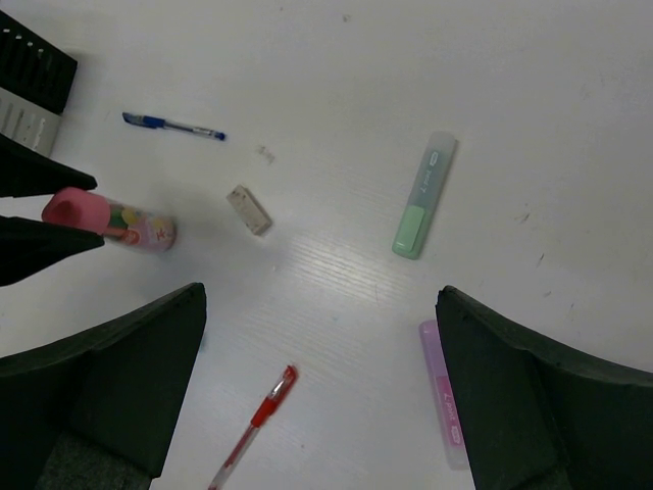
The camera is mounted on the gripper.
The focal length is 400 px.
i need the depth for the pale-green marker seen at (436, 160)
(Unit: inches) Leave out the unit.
14.1
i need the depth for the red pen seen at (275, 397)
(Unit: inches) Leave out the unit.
14.7
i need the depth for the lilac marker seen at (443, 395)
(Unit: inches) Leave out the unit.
12.8
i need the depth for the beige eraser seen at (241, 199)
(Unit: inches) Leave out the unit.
16.3
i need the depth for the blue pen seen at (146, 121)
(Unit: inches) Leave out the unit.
18.6
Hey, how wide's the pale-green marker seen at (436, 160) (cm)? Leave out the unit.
2.4
